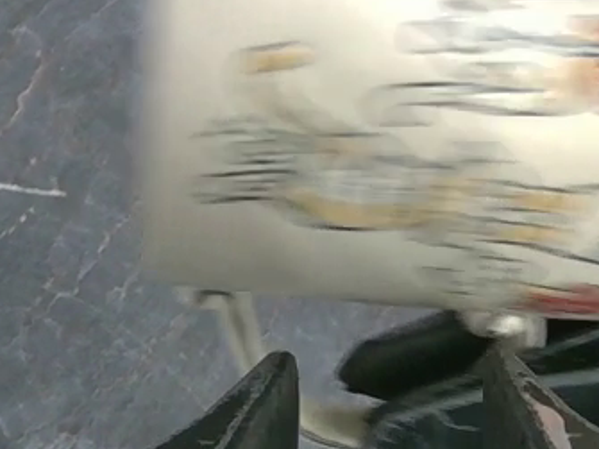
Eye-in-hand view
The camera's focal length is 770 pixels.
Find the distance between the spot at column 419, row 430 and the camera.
7.0 in

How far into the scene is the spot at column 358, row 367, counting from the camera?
7.6 in

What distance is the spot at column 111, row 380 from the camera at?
16.4 in

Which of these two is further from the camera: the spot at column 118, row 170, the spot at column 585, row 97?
the spot at column 118, row 170

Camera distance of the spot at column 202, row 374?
17.6 in

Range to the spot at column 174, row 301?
17.9 in

